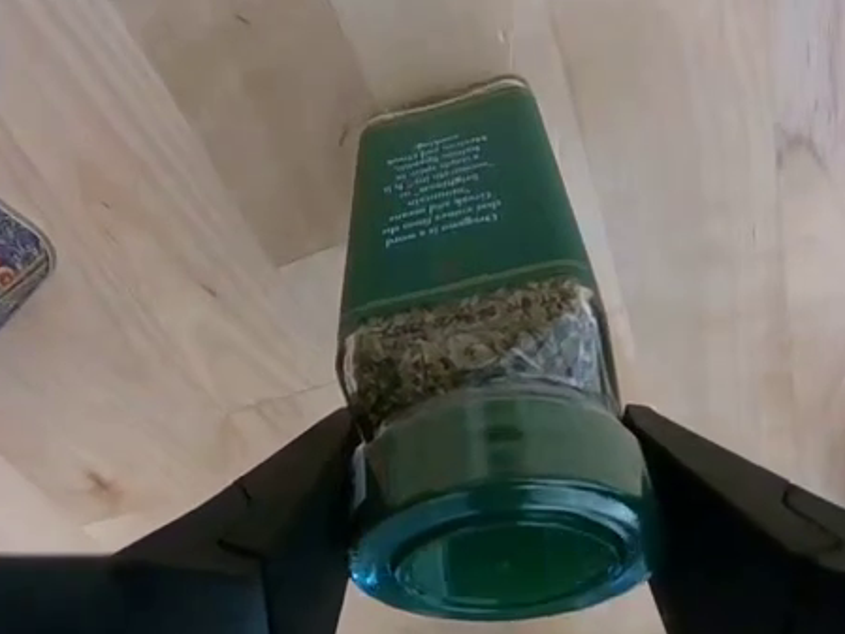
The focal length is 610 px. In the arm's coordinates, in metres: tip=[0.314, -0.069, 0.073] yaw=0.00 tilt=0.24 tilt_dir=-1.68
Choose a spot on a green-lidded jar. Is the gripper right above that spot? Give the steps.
Green-lidded jar: pixel (505, 499)
Going straight down, the gripper lands at: (488, 426)
Offset right in the picture ~ -0.001 m
Offset up in the picture ~ 0.020 m (measured parallel to the ground, though from here the point appears below the landing spot)
Picture right, in the arm's axes = (cos(yaw), sin(yaw)) = (cos(0.00), sin(0.00)) = (1.000, 0.000)
Picture up, in the arm's axes = (-sin(yaw), cos(yaw)) = (0.000, 1.000)
Move = offset right * picture right + offset up * picture up = -0.001 * (1.000, 0.000) + 0.020 * (0.000, 1.000) = (-0.001, 0.020) m
Target = tip + move = (0.314, -0.069) + (-0.001, 0.020) = (0.313, -0.049) m
Length of the move = sqrt((-0.001)**2 + 0.020**2) = 0.02002 m
Lined up (within 0.02 m)? 0.02002 >= 0.02, so no
